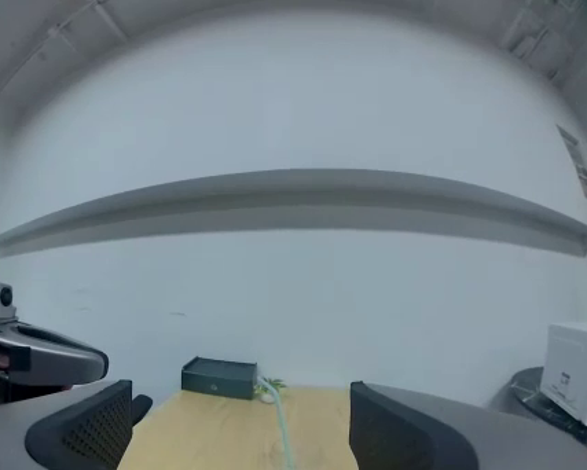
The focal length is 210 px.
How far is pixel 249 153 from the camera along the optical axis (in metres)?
0.69

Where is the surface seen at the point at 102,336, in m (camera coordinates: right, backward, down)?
(-0.891, -0.637, 0.445)

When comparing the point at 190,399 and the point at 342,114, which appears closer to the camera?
the point at 190,399

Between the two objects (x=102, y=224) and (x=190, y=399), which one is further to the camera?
(x=102, y=224)

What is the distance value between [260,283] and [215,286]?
6.93 inches

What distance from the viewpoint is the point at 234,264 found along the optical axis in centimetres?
74.8

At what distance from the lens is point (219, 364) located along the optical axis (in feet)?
1.99

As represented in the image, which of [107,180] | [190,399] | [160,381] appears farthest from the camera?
[107,180]

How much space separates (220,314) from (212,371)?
21.7 centimetres

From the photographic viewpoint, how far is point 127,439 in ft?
0.13

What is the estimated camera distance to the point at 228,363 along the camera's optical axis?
629 millimetres

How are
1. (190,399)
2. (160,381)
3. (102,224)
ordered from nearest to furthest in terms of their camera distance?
(190,399) < (160,381) < (102,224)

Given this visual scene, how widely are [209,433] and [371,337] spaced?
609 millimetres

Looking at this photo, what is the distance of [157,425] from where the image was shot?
291 millimetres

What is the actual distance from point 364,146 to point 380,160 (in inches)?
2.69

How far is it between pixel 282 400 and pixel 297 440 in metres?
0.19

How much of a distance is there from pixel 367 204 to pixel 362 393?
81.4 centimetres

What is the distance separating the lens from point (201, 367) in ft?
1.84

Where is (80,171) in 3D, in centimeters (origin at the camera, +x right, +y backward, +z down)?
(-98.8, -69.2, -37.9)

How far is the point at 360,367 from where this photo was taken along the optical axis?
25.91 inches

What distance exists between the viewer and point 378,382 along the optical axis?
0.64 metres

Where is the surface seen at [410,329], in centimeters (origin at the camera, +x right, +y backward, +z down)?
(44.7, -69.6, 32.3)

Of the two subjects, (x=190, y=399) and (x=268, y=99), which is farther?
(x=268, y=99)
